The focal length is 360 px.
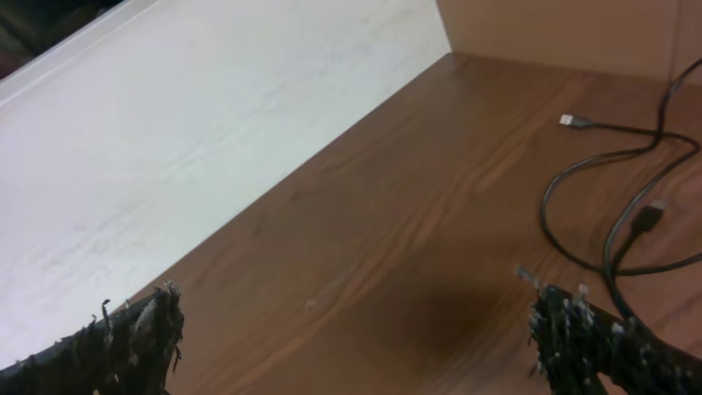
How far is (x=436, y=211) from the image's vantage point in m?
0.482

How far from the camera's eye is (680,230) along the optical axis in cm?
33.0

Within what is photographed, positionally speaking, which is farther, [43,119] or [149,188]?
[149,188]

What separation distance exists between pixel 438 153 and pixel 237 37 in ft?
1.239

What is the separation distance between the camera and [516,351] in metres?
0.322

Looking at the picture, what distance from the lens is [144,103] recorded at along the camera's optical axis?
559mm

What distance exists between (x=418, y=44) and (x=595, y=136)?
1.362 feet

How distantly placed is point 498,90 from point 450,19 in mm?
215

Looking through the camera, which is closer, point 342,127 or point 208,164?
point 208,164

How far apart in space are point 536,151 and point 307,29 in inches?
16.93

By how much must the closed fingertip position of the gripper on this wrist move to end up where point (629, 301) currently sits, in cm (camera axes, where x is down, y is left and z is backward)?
(5.8, -24.8, -21.5)

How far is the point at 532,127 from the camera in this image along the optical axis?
51.0 centimetres

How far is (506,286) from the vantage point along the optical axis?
1.207 feet

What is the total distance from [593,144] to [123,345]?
519 mm

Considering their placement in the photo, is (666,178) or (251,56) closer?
(666,178)

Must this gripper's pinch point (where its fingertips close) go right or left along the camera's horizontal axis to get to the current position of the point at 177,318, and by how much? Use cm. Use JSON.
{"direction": "left", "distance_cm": 4.6}

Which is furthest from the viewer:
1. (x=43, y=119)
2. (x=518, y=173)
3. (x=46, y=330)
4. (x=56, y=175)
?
(x=46, y=330)

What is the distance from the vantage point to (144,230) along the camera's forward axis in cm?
63.7

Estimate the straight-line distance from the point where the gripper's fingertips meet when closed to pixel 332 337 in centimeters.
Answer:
35.1

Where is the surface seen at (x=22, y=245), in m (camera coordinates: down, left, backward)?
(0.079, 0.515, -0.559)

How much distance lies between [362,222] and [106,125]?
0.423 meters

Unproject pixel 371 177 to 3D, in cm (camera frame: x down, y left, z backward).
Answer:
(-3.1, -4.0, -60.0)

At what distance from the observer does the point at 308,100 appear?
2.239 ft

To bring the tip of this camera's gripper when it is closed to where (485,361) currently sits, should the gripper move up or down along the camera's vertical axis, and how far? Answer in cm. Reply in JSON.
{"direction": "down", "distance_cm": 11.9}

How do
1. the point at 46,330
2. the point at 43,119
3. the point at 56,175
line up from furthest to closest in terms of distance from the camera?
the point at 46,330 > the point at 56,175 > the point at 43,119

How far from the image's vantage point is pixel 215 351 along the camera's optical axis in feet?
1.594

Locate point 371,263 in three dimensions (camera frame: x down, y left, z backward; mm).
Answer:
(90, -31, -470)
